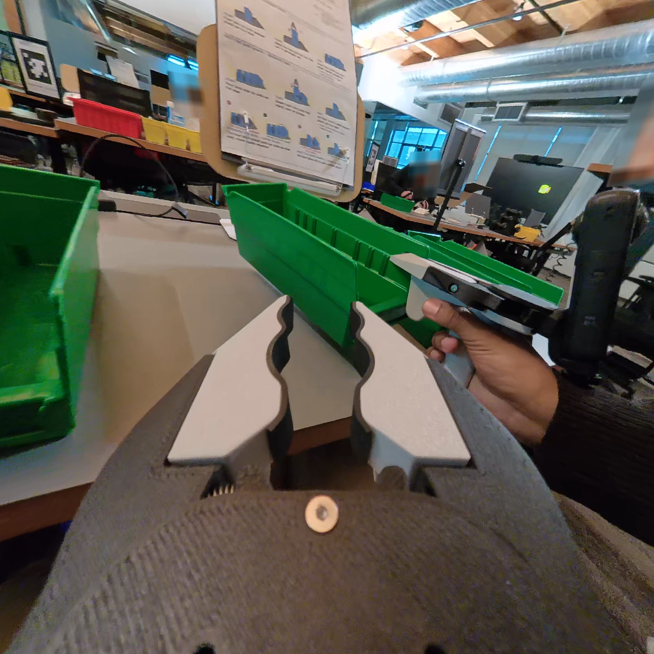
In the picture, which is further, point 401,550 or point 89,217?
point 89,217

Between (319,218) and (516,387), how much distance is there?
311 millimetres

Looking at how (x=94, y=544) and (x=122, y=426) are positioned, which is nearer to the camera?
(x=94, y=544)

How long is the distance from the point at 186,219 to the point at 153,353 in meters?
0.482

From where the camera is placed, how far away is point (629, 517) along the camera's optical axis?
192mm

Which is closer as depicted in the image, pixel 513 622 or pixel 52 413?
pixel 513 622

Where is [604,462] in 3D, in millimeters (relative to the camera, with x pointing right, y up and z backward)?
(199, -96, -196)

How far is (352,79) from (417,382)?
749 millimetres

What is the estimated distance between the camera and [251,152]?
0.500 metres

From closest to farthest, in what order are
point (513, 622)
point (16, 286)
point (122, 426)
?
point (513, 622) → point (122, 426) → point (16, 286)

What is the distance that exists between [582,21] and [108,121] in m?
6.046

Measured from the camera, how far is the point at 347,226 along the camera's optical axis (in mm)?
354

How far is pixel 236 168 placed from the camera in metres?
0.501

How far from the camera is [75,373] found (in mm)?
174

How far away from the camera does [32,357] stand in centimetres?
21.5

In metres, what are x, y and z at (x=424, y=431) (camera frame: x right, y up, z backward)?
(0.025, -0.026, -0.069)

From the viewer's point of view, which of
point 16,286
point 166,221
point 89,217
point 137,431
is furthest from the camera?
point 166,221

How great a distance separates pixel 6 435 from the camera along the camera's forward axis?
5.86 inches

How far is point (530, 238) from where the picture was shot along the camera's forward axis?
11.696 ft

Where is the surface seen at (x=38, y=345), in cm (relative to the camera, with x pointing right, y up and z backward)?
(-23.6, -1.5, -22.6)

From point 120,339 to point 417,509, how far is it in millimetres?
293

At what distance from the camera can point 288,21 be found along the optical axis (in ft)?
1.708

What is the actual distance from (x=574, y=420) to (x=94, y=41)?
7968mm
